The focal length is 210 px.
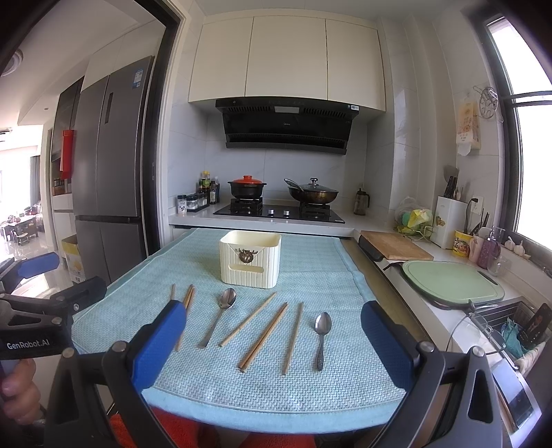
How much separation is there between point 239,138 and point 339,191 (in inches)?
34.21

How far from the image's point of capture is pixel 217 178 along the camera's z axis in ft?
5.314

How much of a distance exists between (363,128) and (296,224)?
104.7cm

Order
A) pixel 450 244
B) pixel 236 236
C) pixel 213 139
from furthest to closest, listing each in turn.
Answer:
1. pixel 213 139
2. pixel 450 244
3. pixel 236 236

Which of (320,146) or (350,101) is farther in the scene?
(320,146)

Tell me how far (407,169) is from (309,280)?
0.940 m

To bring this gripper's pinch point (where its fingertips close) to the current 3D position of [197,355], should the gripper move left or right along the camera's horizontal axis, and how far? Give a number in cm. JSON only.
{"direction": "left", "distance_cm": 14.1}

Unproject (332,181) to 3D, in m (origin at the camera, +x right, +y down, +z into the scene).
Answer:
(0.460, -0.442, 1.561)

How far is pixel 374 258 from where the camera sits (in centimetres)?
74.4

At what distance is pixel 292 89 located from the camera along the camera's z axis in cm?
104.3

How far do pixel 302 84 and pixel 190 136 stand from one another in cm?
81.3

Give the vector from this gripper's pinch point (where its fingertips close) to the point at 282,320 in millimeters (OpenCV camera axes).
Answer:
(21, 151, 331)

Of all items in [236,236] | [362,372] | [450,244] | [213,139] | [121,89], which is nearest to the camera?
[362,372]

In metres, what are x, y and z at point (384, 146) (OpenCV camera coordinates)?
(0.709, -0.584, 1.123)

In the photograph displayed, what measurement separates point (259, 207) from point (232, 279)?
33.18 inches

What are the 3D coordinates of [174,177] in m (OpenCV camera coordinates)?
(-0.594, -0.367, 1.146)

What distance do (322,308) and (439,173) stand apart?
0.994m

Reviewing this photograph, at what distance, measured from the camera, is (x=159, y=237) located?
3.611 ft

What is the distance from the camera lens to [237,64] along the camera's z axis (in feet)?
3.300

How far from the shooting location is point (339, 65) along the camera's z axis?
95.5cm

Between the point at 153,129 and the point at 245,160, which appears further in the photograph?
the point at 245,160

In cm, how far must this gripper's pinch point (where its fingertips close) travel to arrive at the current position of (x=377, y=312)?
6.3

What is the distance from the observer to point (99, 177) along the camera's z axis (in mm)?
1038

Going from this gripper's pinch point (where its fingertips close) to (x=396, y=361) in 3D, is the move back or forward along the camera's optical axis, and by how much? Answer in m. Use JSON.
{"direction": "back", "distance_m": 0.063}

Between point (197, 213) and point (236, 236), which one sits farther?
point (197, 213)

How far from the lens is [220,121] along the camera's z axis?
1.490 m

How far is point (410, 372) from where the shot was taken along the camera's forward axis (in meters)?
0.055
